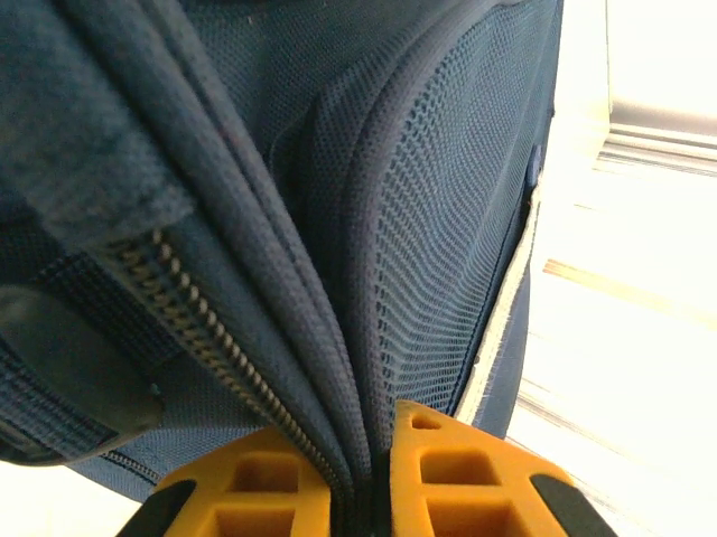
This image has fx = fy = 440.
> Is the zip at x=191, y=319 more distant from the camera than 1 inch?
Yes.
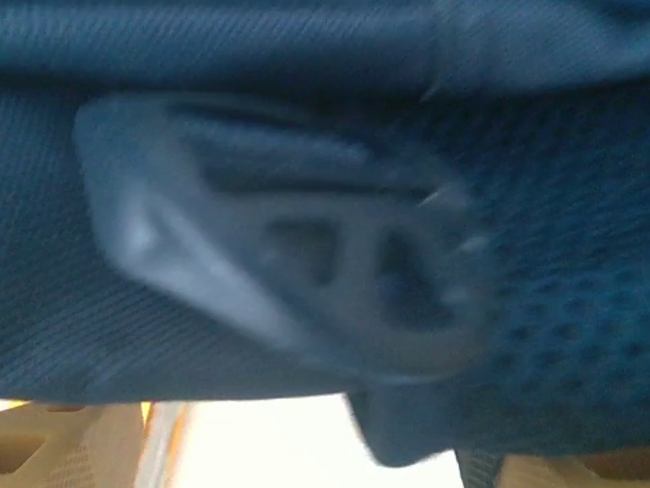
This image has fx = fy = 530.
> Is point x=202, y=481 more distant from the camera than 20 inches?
No.
